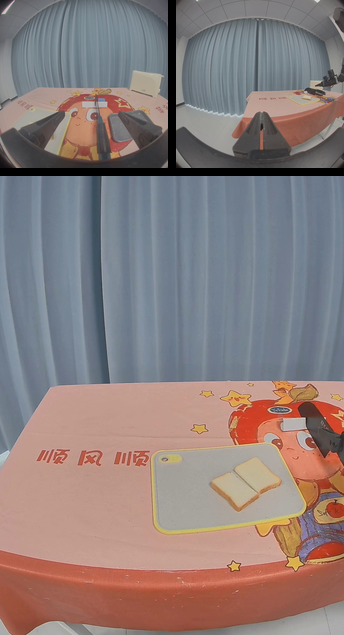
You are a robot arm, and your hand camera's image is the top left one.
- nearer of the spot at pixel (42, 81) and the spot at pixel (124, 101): The spot at pixel (124, 101).
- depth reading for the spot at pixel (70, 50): 895mm.
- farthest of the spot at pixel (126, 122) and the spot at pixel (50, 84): The spot at pixel (50, 84).
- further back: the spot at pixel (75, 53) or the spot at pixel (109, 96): The spot at pixel (75, 53).
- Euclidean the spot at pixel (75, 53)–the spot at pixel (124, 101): 956mm.
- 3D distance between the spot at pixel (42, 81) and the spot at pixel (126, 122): 1566mm.
